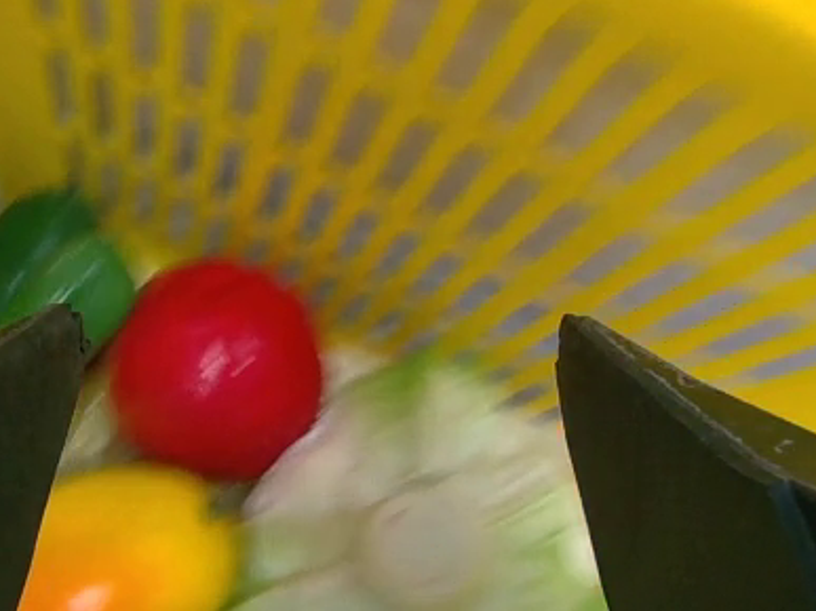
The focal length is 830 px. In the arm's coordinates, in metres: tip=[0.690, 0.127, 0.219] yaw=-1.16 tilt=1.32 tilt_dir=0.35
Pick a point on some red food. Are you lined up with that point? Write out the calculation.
Red food: pixel (216, 359)
Going straight down, the gripper lands at: (236, 444)
Gap right in the image: about -0.010 m
Gap up in the image: about 0.023 m
Image right, in the arm's axes = (cos(yaw), sin(yaw)) = (cos(-1.16), sin(-1.16)) = (0.399, -0.917)
Image up, in the arm's axes = (-sin(yaw), cos(yaw)) = (0.917, 0.399)
Move = gap right * image right + gap up * image up = -0.010 * (0.399, -0.917) + 0.023 * (0.917, 0.399) = (0.017, 0.018) m
New position = tip + move = (0.690, 0.127) + (0.017, 0.018) = (0.707, 0.145) m
Length of the move = sqrt(0.017^2 + 0.018^2) = 0.025 m
Lined up (within 0.02 m)? 0.025 >= 0.02, so no
